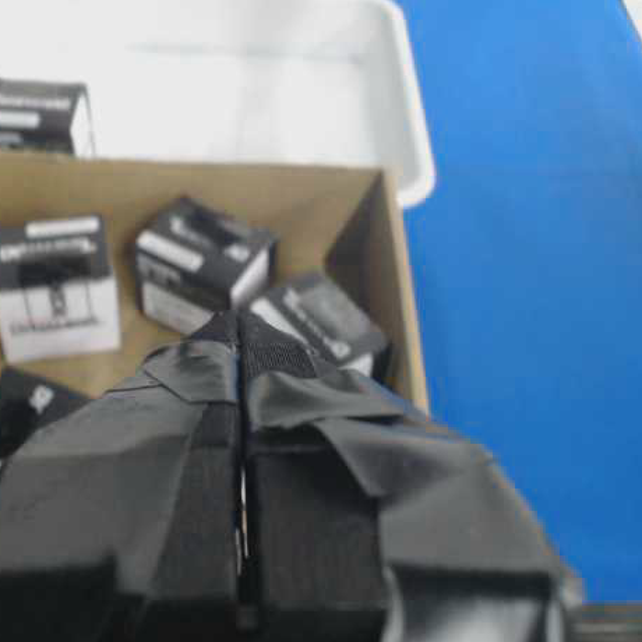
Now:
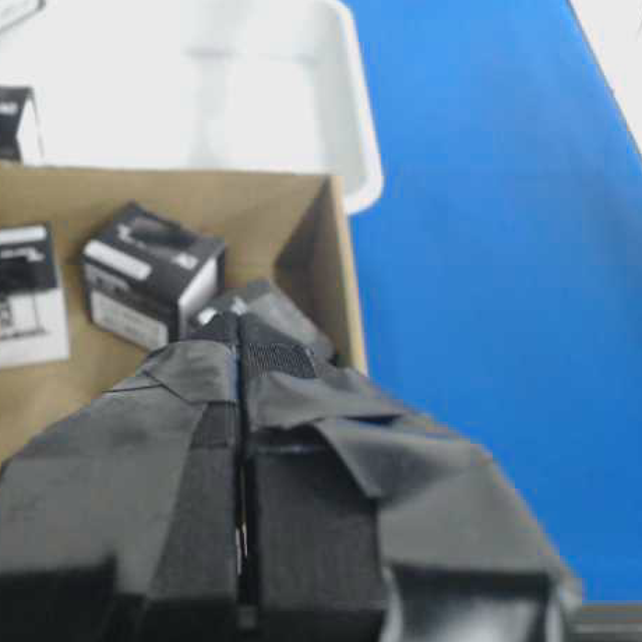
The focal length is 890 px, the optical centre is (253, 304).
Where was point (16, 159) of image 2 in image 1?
[69, 153]
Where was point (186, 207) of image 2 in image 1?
[238, 200]
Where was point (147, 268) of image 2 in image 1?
[199, 260]
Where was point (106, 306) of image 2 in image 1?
[158, 297]
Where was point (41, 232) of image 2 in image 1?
[94, 223]
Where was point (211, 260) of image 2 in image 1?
[263, 252]
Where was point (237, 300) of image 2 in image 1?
[290, 292]
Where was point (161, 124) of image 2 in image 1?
[211, 122]
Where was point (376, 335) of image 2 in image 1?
[428, 331]
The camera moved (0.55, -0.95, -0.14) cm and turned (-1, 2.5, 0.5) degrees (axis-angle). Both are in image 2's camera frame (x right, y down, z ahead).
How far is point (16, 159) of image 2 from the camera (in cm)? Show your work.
In image 1: (69, 153)
Lens distortion: small
With the camera's turn undone = (69, 153) rotated by (1, -2.5, -0.5) degrees = (26, 137)
Parallax in y = 137 - 159 = -22 px
Pixels from centre = 137 - 304 = -167 px
Depth = (focal length · move down - pixels from centre · move ahead) / parallax = (890 · (-0.95) - (-167) · (-0.14)) / (-22) = (-845.5 - 23.38) / (-22) = -868.88 / (-22) = 39.5 cm
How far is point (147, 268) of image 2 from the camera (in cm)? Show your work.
In image 1: (199, 260)
Lens distortion: small
With the camera's turn undone = (199, 260) rotated by (1, -2.5, -0.5) degrees = (159, 245)
Parallax in y = 245 - 268 = -23 px
Pixels from centre = 245 - 304 = -59 px
Depth = (focal length · move down - pixels from centre · move ahead) / parallax = (890 · (-0.95) - (-59) · (-0.14)) / (-23) = (-845.5 - 8.26) / (-23) = -853.76 / (-23) = 37.1 cm
